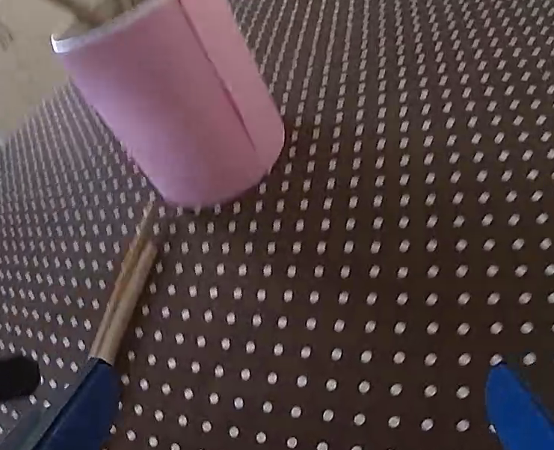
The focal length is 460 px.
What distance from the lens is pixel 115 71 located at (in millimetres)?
173

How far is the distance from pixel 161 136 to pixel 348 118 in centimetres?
10.0

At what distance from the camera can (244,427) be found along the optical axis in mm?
162

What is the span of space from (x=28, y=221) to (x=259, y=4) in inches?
10.13

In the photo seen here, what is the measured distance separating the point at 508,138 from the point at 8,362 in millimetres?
236

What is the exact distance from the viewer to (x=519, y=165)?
0.610 ft

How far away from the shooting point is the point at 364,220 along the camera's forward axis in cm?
19.9

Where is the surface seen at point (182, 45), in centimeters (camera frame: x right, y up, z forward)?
(-3.9, 7.2, 17.5)

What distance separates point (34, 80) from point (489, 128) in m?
1.749

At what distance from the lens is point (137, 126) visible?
0.657ft

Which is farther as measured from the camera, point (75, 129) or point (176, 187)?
point (75, 129)

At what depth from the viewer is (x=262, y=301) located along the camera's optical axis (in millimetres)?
193

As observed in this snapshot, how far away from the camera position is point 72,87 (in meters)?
0.413

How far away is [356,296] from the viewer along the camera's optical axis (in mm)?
179

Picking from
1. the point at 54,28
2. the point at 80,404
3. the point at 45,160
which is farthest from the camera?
the point at 54,28

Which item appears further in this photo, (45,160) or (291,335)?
(45,160)

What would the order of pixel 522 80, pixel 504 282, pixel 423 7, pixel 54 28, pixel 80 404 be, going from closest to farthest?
pixel 80 404
pixel 504 282
pixel 522 80
pixel 423 7
pixel 54 28

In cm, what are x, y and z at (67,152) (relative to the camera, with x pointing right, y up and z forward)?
(-16.4, 5.7, 33.3)

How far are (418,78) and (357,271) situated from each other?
126 millimetres

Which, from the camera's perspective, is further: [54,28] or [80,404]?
[54,28]

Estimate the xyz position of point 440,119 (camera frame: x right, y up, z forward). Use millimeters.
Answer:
(82, 54, 218)

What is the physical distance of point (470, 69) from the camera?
23.2 centimetres

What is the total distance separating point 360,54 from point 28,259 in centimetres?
25.2
